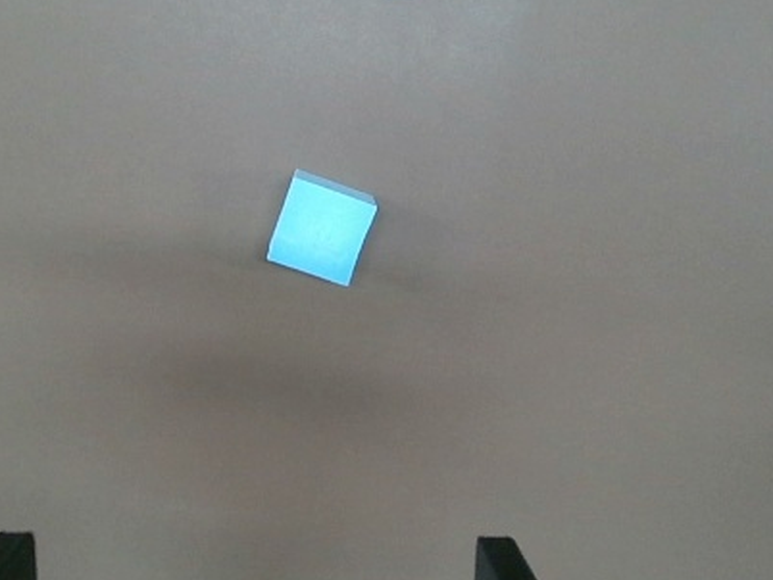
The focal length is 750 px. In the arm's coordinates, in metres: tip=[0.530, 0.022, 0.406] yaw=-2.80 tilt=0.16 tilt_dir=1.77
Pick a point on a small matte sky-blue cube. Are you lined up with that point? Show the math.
Small matte sky-blue cube: pixel (327, 214)
Where the gripper would land: (302, 228)
Offset right in the image ≈ 0.017 m
Offset up in the image ≈ 0.010 m
Image right, in the arm's axes = (cos(yaw), sin(yaw)) = (cos(-2.80), sin(-2.80)) = (-0.942, -0.335)
Image up, in the arm's axes = (-sin(yaw), cos(yaw)) = (0.335, -0.942)
Move = offset right × image right + offset up × image up = 0.017 × (-0.942, -0.335) + 0.010 × (0.335, -0.942) = (-0.013, -0.015) m
Goal = tip + move = (0.530, 0.022) + (-0.013, -0.015) = (0.517, 0.007) m
Length of the move = √((-0.013)² + (-0.015)²) = 0.01985 m
Lined up (within 0.02 m)? 0.01985 < 0.02, so yes
